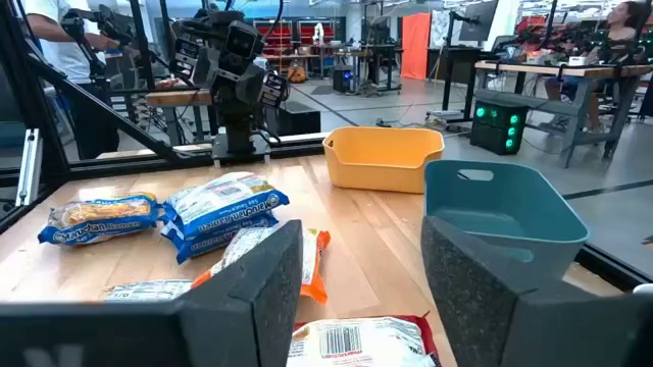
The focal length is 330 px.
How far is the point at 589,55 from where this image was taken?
2813mm

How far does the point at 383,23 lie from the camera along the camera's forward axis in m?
4.774

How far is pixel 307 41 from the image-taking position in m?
4.947

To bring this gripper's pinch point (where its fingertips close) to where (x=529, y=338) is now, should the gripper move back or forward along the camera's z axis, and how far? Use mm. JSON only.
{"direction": "back", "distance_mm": 56}

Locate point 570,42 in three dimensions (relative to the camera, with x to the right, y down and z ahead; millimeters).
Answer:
(2232, -1275, 2978)

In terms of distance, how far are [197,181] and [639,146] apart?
14.781 feet

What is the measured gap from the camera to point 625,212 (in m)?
2.195

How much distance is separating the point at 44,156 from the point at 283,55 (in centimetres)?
471.3

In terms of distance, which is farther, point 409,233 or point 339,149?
point 339,149

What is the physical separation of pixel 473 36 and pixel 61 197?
4117 millimetres

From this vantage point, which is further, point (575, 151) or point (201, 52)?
point (575, 151)

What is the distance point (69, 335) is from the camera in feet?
0.122

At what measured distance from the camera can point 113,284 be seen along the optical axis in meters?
0.368

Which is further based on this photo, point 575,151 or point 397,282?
point 575,151

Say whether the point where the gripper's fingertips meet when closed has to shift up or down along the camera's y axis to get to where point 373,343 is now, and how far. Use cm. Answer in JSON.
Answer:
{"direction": "down", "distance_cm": 9.8}

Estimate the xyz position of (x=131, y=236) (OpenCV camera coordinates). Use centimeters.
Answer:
(-27.5, 7.6, 46.5)

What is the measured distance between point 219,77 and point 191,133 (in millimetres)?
1946

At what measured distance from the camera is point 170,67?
530mm

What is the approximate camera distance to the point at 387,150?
2.207 ft

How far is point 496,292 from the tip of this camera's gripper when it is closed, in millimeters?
52

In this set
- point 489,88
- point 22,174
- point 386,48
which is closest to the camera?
point 22,174

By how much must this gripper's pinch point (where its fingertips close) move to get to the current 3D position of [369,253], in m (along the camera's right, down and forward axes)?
(0.045, 0.070, 0.302)

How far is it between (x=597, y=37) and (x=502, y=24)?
104.4cm

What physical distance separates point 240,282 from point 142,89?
2256 millimetres

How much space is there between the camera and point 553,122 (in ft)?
11.403

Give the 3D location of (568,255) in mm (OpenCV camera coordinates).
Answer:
(214, 64, 288)

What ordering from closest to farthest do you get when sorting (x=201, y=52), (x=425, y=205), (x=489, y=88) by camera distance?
(x=425, y=205), (x=201, y=52), (x=489, y=88)
